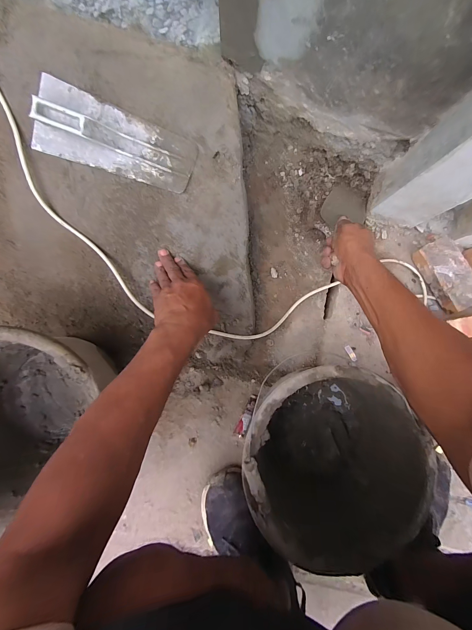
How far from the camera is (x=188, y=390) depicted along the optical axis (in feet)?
1.921

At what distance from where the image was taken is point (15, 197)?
0.486 metres

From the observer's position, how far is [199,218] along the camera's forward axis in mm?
489

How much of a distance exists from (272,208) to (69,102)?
398 mm

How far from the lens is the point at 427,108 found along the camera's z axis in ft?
1.204

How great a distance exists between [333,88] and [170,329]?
1.426 feet

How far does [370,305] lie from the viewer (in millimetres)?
387

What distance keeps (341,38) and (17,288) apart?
0.645 m

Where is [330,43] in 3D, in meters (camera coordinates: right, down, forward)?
(0.124, -0.355, 0.321)

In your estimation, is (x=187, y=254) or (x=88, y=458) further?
(x=187, y=254)

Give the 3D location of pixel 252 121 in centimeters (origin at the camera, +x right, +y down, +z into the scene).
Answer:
(3.5, -38.6, 51.2)

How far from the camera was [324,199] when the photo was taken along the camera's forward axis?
0.599m

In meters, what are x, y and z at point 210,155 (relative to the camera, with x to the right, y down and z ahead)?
(-0.042, -0.273, 0.449)

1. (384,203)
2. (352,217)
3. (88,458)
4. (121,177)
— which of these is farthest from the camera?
(352,217)

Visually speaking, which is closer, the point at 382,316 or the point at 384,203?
the point at 382,316

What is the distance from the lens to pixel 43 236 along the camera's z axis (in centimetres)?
50.5

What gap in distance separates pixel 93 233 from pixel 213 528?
0.592m

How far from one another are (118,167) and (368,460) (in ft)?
2.213

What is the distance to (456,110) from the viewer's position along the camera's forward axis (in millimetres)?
347

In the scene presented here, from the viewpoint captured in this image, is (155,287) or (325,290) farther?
(325,290)

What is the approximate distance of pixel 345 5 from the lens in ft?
0.910

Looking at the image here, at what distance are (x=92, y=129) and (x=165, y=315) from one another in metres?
0.296

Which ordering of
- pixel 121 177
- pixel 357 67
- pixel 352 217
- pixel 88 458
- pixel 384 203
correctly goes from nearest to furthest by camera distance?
pixel 88 458 < pixel 357 67 < pixel 121 177 < pixel 384 203 < pixel 352 217
